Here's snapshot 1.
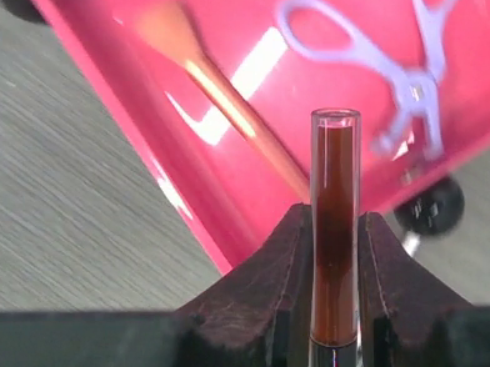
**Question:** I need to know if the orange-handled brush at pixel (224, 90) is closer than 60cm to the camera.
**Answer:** yes

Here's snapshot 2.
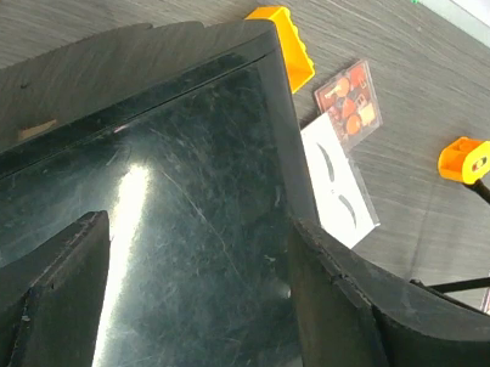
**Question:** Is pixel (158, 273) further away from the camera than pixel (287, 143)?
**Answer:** no

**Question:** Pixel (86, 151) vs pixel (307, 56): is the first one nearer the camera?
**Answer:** yes

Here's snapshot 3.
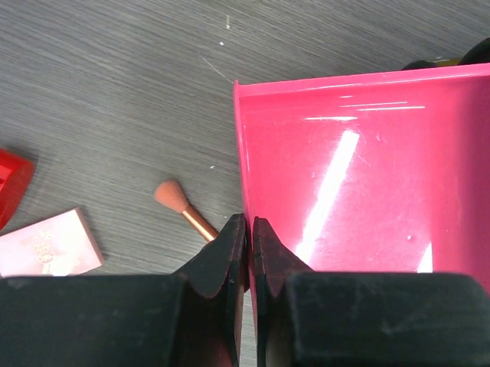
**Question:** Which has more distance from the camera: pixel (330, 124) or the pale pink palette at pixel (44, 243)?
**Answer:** the pale pink palette at pixel (44, 243)

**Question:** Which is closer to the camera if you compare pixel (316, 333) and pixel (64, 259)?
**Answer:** pixel (316, 333)

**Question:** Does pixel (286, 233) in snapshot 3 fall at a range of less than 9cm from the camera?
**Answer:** no

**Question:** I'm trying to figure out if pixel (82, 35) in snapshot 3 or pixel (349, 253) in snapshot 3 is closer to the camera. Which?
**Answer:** pixel (349, 253) in snapshot 3

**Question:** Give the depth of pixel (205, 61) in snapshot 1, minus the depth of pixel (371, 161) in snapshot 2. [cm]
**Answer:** -31.6cm

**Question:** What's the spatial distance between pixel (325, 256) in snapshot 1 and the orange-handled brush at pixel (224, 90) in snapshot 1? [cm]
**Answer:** approx. 12.4cm

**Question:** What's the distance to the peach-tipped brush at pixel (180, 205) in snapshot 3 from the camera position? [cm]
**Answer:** approx. 27.9cm

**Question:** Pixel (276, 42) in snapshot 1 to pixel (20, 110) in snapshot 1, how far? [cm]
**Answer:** approx. 17.0cm

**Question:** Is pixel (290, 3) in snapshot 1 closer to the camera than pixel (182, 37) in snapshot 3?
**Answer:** yes

